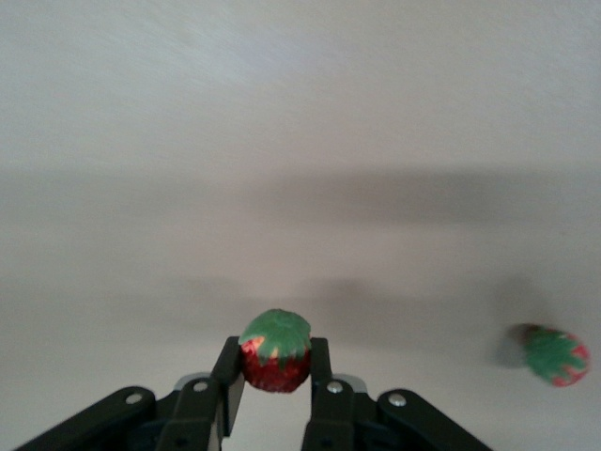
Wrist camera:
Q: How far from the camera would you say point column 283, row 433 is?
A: roughly 25.2 centimeters
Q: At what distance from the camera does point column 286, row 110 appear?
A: roughly 19.1 centimeters
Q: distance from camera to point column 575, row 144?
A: roughly 18.8 centimeters
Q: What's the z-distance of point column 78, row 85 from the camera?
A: roughly 19.3 centimeters
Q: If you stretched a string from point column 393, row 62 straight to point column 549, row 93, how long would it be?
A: roughly 8.0 centimeters
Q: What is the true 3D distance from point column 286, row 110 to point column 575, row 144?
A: roughly 15.2 centimeters
